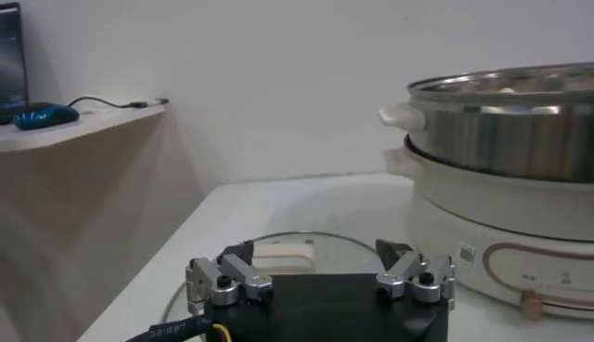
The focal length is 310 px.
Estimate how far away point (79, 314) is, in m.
0.940
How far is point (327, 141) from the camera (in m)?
0.706
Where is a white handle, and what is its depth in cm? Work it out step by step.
Position in the image: (401, 115)
Endpoints: (380, 117), (424, 117)
Apparent size = 424 - 380 = 44 px
Physical size: about 5.0 cm
Distance = focal length * physical size / apparent size = 310 * 5.0 / 44 = 35.2 cm
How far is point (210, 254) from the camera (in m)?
0.468
